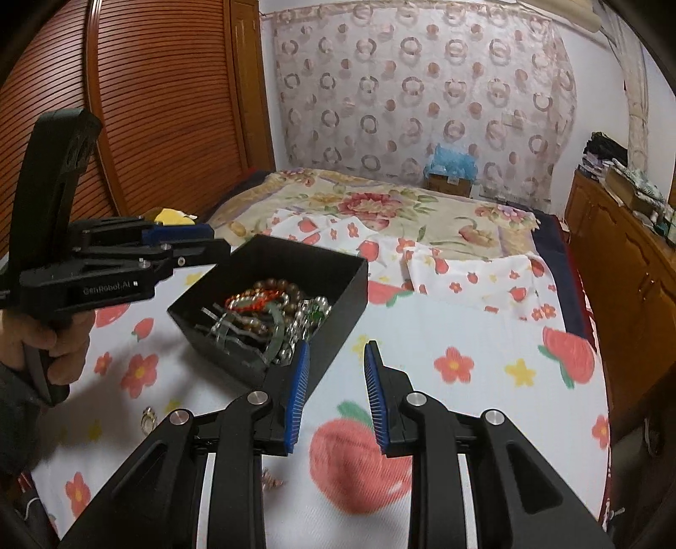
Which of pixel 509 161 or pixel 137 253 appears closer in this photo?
pixel 137 253

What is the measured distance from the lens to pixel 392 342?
0.721 feet

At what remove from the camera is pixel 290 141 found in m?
2.037

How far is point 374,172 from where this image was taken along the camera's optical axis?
194.2cm

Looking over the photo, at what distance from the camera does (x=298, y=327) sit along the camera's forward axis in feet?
0.668

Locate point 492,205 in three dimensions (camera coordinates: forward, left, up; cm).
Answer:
(103.0, -73.5, 37.3)

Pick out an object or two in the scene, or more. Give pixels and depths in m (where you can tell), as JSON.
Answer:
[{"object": "wooden wardrobe", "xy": [160, 118], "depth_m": 0.668}, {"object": "red cord bracelet", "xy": [253, 300]}, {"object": "small ring", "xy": [148, 422]}, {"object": "black open box", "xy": [296, 257], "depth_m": 0.253}]

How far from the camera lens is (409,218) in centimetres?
99.0

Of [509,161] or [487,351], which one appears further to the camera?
[509,161]

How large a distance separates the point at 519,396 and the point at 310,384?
0.172m

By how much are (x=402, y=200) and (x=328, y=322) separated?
3.427 ft

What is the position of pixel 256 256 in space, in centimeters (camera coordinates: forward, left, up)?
(26.9, 8.6, 3.0)

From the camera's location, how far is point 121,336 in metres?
0.237

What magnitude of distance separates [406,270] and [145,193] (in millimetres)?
952

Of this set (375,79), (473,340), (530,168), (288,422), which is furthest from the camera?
(375,79)

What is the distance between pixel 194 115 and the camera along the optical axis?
31.83 inches

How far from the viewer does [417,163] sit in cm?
176.3

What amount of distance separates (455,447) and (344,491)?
0.119m
